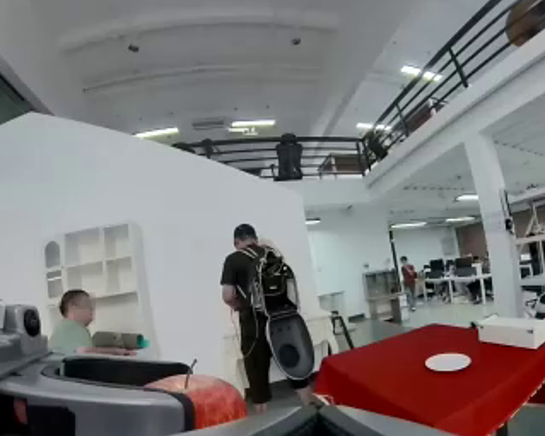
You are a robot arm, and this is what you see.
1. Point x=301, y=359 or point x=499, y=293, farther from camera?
point x=499, y=293
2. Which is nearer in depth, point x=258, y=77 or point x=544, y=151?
point x=544, y=151
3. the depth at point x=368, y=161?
around 499 cm
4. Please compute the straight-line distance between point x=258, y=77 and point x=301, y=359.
around 630 cm
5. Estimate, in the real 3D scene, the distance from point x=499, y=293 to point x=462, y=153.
around 189 cm
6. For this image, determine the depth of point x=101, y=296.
around 215 cm
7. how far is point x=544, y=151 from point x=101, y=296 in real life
around 626 cm
